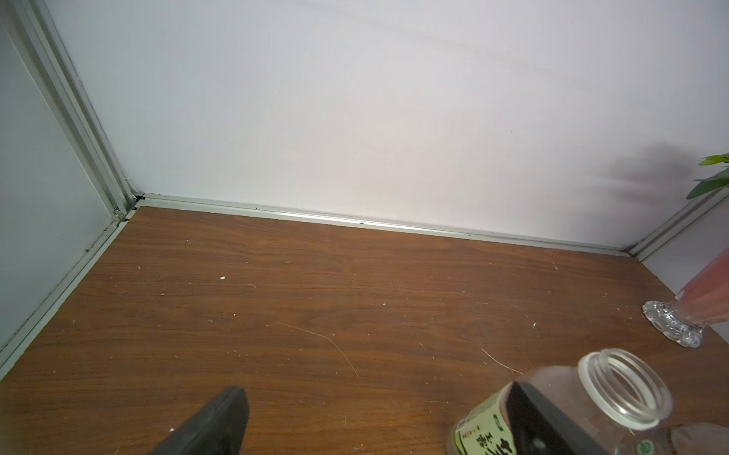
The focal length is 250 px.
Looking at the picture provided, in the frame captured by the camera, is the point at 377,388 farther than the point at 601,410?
Yes

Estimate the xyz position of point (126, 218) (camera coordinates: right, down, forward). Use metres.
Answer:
(-0.386, -0.045, 0.413)

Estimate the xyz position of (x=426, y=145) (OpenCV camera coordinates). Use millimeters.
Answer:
(106, -162, 436)

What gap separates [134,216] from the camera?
0.406 m

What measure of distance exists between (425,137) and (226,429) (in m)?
0.437

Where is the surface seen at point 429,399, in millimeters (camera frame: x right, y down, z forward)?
(78, 172, 311)

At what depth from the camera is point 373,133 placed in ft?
1.358

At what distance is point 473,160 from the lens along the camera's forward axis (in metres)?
0.460

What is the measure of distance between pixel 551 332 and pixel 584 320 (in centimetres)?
9.5

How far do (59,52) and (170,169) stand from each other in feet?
0.531

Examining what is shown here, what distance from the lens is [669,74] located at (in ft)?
1.256

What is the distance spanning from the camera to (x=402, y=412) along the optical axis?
11.61 inches

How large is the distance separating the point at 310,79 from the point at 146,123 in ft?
0.838

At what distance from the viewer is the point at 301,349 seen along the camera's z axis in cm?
31.9

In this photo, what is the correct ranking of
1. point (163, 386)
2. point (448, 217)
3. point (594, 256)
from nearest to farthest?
point (163, 386)
point (448, 217)
point (594, 256)

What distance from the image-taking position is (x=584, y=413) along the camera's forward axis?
0.160m

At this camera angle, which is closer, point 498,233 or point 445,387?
point 445,387

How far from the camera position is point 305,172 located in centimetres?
45.2

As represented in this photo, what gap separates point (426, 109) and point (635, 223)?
58.4cm

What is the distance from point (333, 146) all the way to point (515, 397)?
409 millimetres

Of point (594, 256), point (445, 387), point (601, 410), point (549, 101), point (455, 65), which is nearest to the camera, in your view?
point (601, 410)

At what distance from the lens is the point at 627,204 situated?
552 mm

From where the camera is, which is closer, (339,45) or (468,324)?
(339,45)
